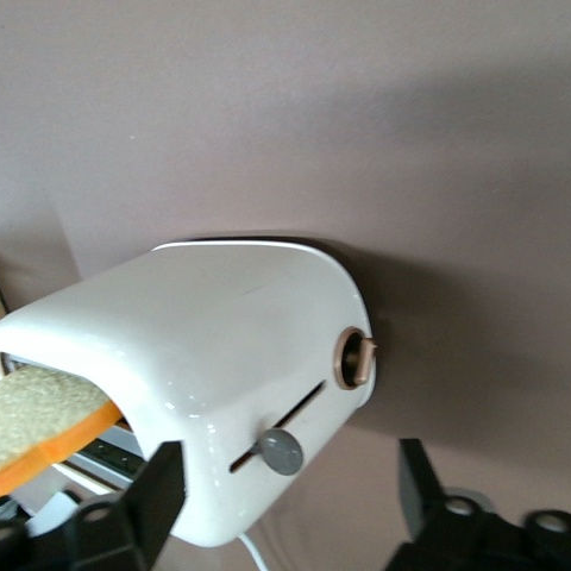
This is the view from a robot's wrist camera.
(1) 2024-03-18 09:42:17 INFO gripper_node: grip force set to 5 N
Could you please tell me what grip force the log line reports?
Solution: The log line reports a grip force of 5 N.
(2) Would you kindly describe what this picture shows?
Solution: A glossy white toaster with a grey lever knob and a copper-coloured dial sits on a plain surface, with a toy-like slice of bread beside it and black gripper fingers at the bottom edge.
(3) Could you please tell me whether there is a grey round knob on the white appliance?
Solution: Yes, there is.
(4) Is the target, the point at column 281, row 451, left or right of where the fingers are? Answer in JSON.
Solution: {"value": "left"}
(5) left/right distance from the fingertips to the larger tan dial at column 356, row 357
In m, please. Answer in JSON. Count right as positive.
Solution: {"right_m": 0.029}
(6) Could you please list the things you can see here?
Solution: White toaster, bread slice, black gripper fingers, white cord
